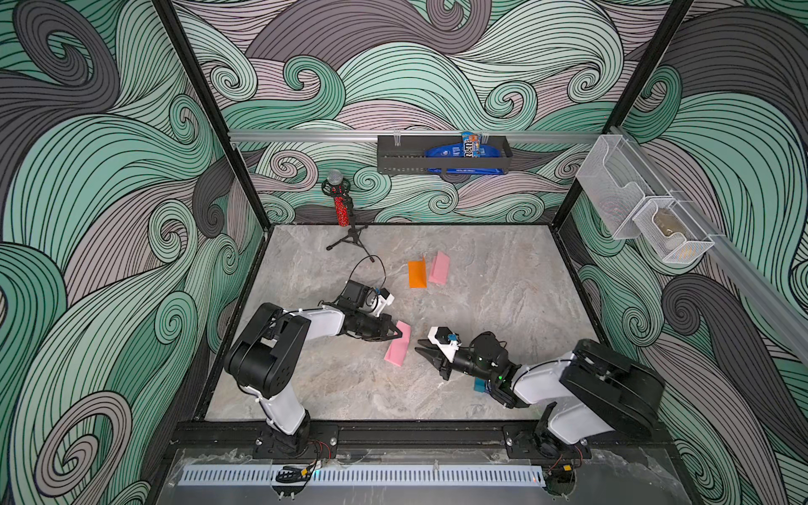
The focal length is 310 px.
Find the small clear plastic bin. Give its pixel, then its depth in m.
(670, 231), 0.671 m
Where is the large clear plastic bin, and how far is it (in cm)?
(615, 182), 80.1 cm
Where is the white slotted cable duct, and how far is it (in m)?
(328, 474), 0.711 m
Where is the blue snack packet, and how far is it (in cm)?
(471, 147), 91.7 cm
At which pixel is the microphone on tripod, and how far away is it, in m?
(336, 185), 1.003 m
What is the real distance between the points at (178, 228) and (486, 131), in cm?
92.1
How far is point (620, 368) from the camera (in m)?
0.470
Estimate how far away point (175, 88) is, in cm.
77.9
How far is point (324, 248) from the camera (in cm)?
115.7
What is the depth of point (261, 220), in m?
1.225
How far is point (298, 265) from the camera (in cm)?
111.0
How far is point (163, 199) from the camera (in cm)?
73.3
